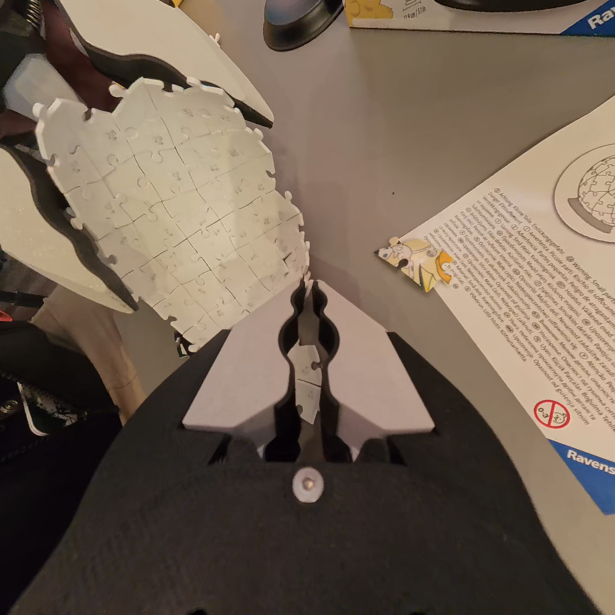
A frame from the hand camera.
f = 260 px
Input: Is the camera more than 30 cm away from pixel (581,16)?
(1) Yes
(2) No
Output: 2
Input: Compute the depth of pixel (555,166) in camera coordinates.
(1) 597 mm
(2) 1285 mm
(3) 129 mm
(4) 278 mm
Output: 3
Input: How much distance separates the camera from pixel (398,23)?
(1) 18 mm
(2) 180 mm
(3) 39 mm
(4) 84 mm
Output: 2
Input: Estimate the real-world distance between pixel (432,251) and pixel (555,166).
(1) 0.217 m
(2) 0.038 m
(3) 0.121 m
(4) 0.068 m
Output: 4
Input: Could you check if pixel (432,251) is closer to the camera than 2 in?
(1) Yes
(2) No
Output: 2
